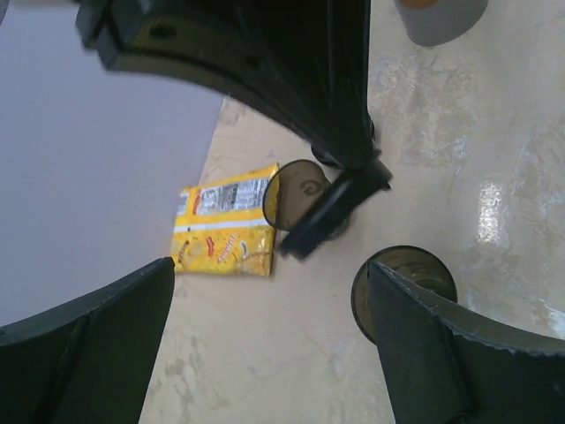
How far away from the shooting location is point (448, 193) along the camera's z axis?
0.385 meters

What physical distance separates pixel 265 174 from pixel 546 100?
14.18 inches

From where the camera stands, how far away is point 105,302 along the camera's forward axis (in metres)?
0.096

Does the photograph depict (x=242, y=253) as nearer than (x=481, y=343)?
No

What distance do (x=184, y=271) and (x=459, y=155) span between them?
45.2cm

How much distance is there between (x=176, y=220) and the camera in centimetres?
62.3

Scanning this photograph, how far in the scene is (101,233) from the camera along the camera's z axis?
0.540m

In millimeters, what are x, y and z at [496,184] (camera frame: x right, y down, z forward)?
(219, -32, 358)

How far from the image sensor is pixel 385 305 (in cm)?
12.3

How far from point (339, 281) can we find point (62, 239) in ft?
1.317

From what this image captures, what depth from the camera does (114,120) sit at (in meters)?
0.560

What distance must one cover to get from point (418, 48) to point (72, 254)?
584mm

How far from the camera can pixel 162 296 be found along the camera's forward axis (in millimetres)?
135

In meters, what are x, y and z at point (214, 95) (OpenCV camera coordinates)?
(-0.155, -0.252, 0.727)

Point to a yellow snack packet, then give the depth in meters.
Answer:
[221, 231], 0.549 meters

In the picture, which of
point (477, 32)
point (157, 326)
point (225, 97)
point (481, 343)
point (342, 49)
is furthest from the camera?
point (225, 97)

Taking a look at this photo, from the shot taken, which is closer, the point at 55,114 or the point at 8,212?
the point at 8,212

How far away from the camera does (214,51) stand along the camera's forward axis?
11.9 centimetres
